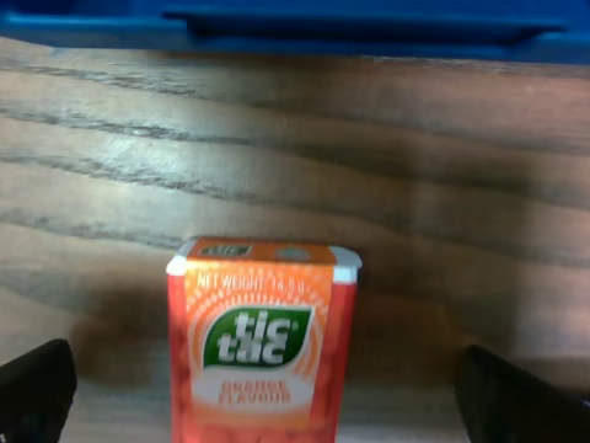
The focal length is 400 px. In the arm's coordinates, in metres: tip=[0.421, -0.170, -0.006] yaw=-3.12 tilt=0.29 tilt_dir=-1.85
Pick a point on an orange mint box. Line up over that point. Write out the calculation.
Orange mint box: pixel (262, 339)
Where the gripper would land: (257, 370)
Error right in the picture ≈ 0.001 m
Error up in the picture ≈ 0.015 m
Picture right, in the arm's axes = (cos(yaw), sin(yaw)) = (cos(-3.12), sin(-3.12)) = (-1.000, -0.022)
Picture up, in the arm's axes = (-sin(yaw), cos(yaw)) = (0.022, -1.000)
Move = error right · picture right + error up · picture up = 0.001 · (-1.000, -0.022) + 0.015 · (0.022, -1.000) = (-0.001, -0.015) m
Target = tip + move = (0.421, -0.170) + (-0.001, -0.015) = (0.420, -0.185) m
Distance to move = √((-0.001)² + (-0.015)²) = 0.015 m
Already lined up (within 0.02 m)? 0.015 < 0.02, so yes
